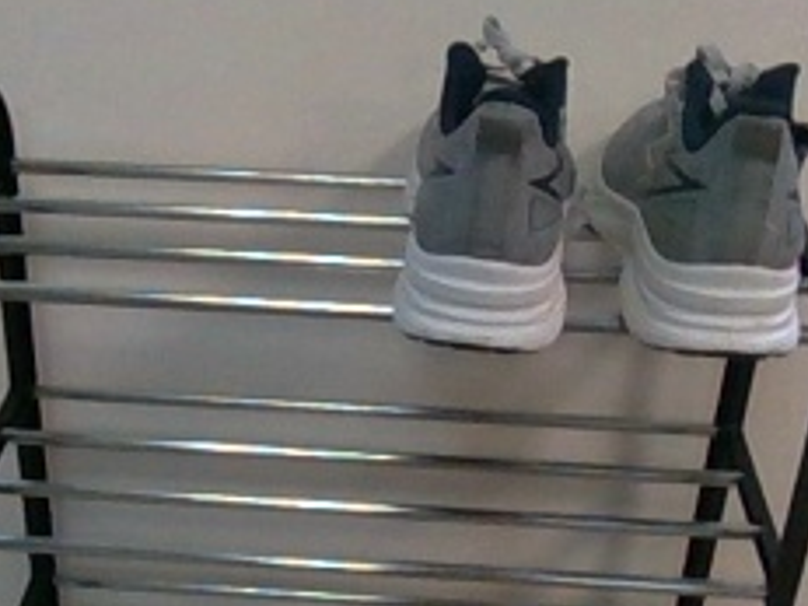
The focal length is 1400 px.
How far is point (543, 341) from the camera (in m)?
0.67
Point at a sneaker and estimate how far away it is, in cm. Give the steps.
Position in the image: (498, 176)
Opposite edges: (412, 175), (571, 193)
Size in the image = √((571 − 412)² + (193 − 175)²) = 160 px
True size ≈ 7.7 cm
Depth = focal length × true size ÷ size in the image = 1400 × 7.7 ÷ 160 = 67.4 cm
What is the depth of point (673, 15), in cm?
78.0
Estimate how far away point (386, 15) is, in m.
0.79
